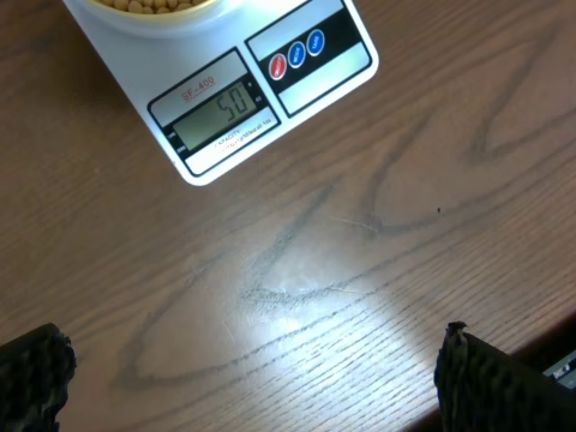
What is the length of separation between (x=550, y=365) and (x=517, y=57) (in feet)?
0.762

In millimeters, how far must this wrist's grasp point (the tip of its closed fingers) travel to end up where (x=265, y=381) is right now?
213

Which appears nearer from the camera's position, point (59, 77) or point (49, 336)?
point (49, 336)

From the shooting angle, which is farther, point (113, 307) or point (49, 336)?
point (113, 307)

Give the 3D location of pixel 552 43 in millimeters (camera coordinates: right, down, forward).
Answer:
(190, -124, 294)

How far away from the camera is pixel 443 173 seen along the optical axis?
11.49 inches

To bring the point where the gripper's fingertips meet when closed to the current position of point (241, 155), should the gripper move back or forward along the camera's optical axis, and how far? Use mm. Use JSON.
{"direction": "forward", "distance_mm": 159}

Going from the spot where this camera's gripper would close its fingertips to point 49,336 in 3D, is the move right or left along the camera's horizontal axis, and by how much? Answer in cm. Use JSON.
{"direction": "left", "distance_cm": 4.5}

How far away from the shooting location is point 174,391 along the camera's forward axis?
10.98 inches

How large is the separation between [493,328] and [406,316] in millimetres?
72

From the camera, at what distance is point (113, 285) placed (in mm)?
264

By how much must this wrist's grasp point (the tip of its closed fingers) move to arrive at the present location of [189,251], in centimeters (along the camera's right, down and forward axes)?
(-6.2, -0.9, 17.5)

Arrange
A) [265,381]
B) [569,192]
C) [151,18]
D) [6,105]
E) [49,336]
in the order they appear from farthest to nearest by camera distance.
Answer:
[569,192] > [265,381] > [6,105] > [151,18] > [49,336]

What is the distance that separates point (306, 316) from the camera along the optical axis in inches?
11.33

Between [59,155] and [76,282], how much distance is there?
0.088 metres

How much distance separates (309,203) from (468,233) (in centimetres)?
12.3

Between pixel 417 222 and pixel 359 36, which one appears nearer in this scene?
pixel 359 36

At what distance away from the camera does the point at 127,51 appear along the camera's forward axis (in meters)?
0.224

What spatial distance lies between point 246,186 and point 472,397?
0.207 meters

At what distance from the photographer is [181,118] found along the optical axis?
0.789 feet

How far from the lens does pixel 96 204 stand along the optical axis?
257 millimetres

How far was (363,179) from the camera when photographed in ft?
0.929

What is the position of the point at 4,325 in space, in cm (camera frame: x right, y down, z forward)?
(-19.8, 7.7, 25.5)

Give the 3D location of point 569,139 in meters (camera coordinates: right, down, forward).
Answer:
(0.209, -0.057, 0.304)

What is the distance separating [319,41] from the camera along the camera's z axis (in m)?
0.249

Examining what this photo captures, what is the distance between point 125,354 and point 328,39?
256 millimetres

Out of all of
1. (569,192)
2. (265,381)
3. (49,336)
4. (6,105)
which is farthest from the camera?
(569,192)
